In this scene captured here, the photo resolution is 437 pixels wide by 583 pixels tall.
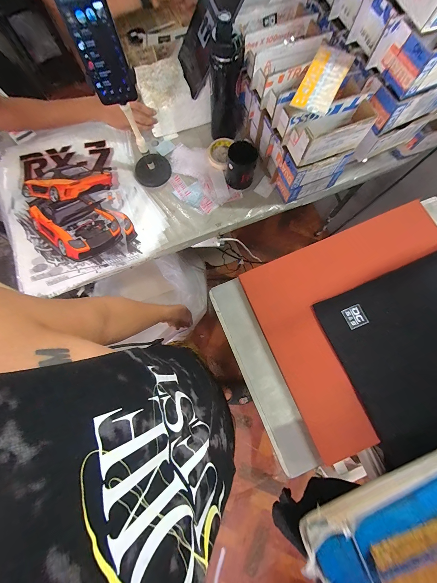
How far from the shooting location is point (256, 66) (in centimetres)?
53.3

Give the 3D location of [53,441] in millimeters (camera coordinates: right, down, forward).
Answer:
(-107, 97, 153)

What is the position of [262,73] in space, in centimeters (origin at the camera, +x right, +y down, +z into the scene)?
(10.3, -50.3, 54.7)

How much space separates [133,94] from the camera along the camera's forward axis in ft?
1.595

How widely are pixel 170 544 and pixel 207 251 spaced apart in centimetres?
123.6

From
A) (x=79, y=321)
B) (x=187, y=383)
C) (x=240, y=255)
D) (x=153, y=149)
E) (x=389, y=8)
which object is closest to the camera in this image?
(x=79, y=321)

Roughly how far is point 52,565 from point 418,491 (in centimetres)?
43.6

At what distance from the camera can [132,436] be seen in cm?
19.9

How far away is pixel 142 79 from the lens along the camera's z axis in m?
0.669

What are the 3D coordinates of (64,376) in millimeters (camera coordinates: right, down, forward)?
(-117, 64, 180)

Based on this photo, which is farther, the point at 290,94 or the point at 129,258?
the point at 129,258

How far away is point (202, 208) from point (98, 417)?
0.635 metres

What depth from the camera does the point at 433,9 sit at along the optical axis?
0.390 m

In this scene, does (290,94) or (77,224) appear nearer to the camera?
(290,94)

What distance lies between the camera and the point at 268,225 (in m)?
1.503

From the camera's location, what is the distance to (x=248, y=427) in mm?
1295

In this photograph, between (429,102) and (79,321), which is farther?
(429,102)

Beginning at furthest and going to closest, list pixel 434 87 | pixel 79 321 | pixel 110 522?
pixel 434 87
pixel 79 321
pixel 110 522

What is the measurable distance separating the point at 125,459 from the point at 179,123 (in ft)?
2.854

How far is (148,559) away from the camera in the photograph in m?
0.165

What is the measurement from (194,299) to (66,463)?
0.856 m

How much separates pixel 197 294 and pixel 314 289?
61.8 cm

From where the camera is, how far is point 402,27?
0.433 meters
